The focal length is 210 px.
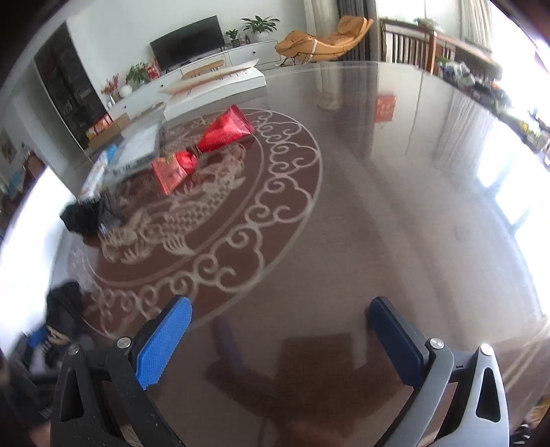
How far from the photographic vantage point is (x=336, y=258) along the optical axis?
135 mm

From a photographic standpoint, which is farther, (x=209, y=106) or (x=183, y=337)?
(x=209, y=106)

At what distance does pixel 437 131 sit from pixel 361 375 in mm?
291

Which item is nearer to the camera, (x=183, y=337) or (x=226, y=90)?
(x=183, y=337)

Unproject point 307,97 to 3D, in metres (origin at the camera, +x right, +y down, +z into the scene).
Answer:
(0.044, -0.216, 0.274)

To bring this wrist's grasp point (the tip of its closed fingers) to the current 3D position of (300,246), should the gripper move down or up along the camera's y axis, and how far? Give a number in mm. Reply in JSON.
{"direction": "up", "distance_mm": 30}

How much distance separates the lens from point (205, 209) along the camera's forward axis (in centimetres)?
17.8

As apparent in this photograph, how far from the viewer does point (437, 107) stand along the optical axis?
0.23m

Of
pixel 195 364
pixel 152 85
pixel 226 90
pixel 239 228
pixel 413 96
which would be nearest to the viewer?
pixel 195 364

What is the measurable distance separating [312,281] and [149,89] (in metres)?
3.06

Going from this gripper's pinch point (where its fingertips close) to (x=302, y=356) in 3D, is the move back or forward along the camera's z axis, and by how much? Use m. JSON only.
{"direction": "back", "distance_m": 0.022}

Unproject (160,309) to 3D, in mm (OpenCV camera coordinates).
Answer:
(-90, 55, 135)

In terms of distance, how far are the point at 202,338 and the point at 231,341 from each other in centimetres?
2.1

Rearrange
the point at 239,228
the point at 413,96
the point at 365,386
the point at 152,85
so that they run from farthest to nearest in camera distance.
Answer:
the point at 152,85
the point at 413,96
the point at 239,228
the point at 365,386

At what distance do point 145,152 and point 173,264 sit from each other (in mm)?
189

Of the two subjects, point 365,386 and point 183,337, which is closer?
point 365,386

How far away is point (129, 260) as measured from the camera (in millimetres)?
165

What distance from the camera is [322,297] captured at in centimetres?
12.3

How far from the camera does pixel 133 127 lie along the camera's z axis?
0.40m

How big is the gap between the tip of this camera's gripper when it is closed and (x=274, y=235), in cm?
4.4

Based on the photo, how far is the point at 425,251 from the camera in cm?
12.5

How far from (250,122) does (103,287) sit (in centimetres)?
26.5

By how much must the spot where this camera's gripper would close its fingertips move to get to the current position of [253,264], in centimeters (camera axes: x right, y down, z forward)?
(-1.9, -1.8, 1.4)

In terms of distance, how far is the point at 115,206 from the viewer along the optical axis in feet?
0.70

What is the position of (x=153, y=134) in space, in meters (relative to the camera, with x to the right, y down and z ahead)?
(-0.200, -0.164, 0.268)

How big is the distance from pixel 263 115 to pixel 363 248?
227 mm

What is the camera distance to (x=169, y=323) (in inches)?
3.42
